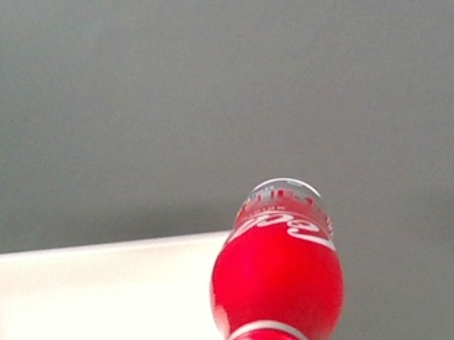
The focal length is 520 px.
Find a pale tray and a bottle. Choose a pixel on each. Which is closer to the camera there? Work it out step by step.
Pale tray: at (83, 324), depth ≈ 59.1 cm
Bottle: at (276, 284), depth ≈ 15.1 cm
Compare the depths: 15.1 < 59.1
Closer to the camera: bottle
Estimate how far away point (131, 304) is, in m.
0.577
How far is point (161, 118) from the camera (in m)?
0.503
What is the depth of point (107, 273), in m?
0.566
